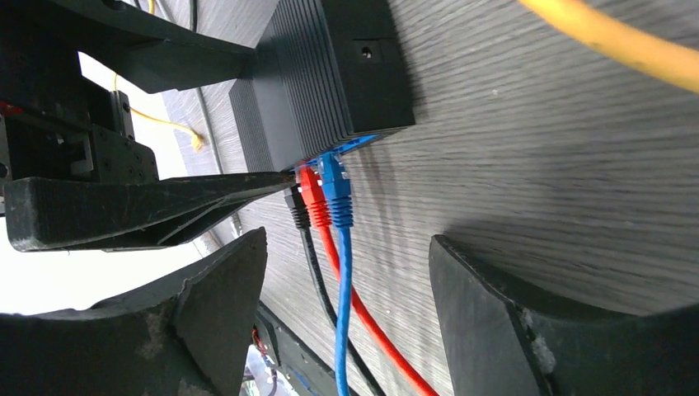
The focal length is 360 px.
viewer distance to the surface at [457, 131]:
12.4 cm
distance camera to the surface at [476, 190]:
12.6 cm
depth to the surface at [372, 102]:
12.7 cm
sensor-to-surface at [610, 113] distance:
8.5 cm
